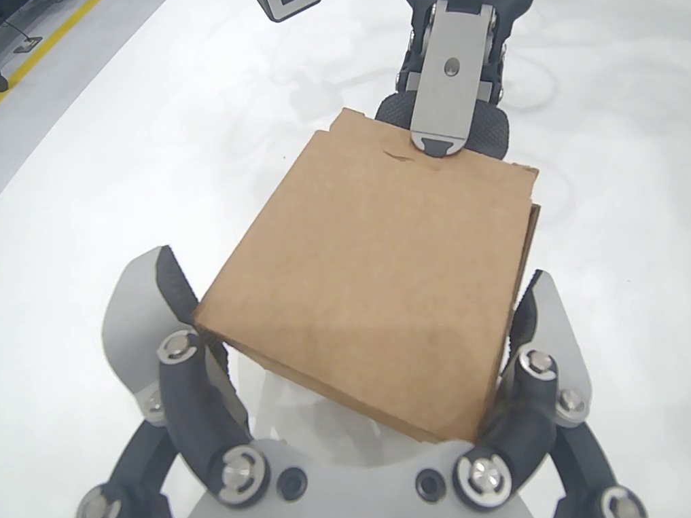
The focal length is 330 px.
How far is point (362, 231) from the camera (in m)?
0.109
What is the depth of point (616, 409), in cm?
14.8
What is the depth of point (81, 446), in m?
0.141
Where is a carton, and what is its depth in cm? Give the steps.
Location: (370, 273)
Edges: (247, 231), (510, 314)
Size in the image = sqrt((510 - 247)^2 + (314 - 231)^2) = 276 px
Actual size ≈ 9.0 cm
Distance from the camera = focal length * actual size / size in the image = 330 * 9.0 / 276 = 10.8 cm
